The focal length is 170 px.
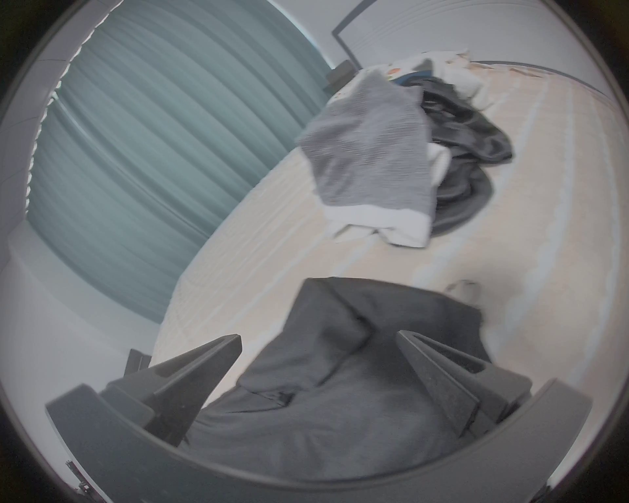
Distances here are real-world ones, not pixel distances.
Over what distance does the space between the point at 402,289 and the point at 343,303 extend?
56 mm

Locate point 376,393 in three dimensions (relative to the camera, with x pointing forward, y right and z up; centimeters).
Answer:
(9.8, 4.6, -10.3)

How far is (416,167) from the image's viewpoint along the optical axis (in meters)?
0.14

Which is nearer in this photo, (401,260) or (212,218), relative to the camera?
(401,260)

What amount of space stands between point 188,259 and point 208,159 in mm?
905

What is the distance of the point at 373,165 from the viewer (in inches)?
7.17

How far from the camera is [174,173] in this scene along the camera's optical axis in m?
0.96

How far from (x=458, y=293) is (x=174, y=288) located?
6.879 ft

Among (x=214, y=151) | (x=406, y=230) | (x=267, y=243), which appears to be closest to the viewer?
(x=406, y=230)

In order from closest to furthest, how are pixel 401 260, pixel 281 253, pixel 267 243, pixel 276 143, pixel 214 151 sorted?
pixel 401 260, pixel 281 253, pixel 267 243, pixel 214 151, pixel 276 143

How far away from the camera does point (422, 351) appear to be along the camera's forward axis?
6.4cm

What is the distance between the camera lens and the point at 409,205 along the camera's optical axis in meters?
0.14

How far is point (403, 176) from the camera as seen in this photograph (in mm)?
154

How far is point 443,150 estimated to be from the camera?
0.12 metres

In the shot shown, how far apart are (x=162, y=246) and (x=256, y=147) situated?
1.17 metres

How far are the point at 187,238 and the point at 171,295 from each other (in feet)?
2.55

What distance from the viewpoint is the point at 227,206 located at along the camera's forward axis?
49.56 inches

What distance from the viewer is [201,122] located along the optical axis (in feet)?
2.81

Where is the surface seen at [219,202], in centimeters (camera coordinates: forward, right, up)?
(121.6, -75.6, 39.2)

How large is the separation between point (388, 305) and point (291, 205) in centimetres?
34.1

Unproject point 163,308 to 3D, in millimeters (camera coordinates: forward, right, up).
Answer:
(1557, -1794, -674)

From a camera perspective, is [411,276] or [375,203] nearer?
[411,276]

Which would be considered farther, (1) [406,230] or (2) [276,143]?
(2) [276,143]
